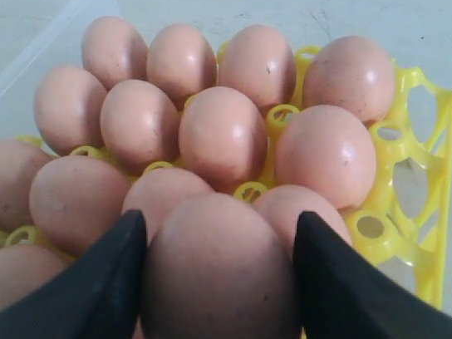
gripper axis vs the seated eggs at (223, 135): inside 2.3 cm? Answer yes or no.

Yes.

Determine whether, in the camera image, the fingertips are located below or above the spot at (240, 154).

Below.

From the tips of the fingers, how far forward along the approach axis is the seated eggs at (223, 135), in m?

0.058 m.

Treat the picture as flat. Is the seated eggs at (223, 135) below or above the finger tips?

Above.

